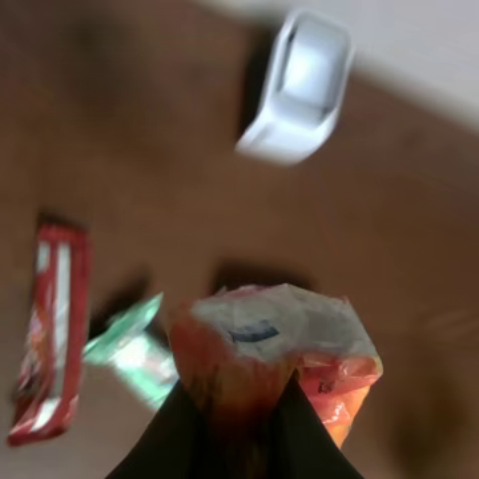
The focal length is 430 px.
(1) The red packet located at (51, 371): how wide in cm? Digits only.
Solution: 4.5
(2) How much does the red packet located at (51, 371) measure along its longest side in cm? Digits only.
Solution: 17.1
